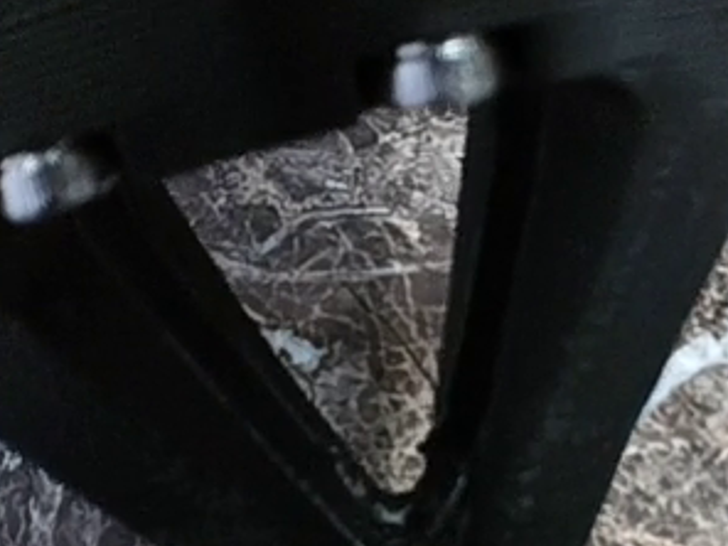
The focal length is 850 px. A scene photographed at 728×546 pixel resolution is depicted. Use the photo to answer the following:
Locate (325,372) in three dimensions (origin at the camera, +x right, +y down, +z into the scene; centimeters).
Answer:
(-0.7, 1.7, 14.7)

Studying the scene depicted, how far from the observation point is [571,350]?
0.178 feet

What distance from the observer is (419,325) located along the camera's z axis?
14.7 cm

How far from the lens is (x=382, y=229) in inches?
6.27

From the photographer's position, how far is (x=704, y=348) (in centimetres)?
13.3

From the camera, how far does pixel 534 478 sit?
2.44 inches

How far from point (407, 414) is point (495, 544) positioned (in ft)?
0.240

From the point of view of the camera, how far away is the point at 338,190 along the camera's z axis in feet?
0.545

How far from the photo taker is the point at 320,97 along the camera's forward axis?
4.0 centimetres

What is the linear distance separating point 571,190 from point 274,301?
0.366ft

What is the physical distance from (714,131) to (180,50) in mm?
29

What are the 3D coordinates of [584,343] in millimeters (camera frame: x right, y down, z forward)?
(14, 4, 54)

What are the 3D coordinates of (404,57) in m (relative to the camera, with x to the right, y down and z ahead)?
(0.002, -0.010, 0.039)

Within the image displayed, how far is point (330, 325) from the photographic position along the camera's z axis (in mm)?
151

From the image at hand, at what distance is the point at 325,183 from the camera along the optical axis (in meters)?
0.168

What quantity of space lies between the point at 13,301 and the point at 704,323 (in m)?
0.120

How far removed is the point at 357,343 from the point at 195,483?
9.2cm

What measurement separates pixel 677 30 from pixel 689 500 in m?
0.100
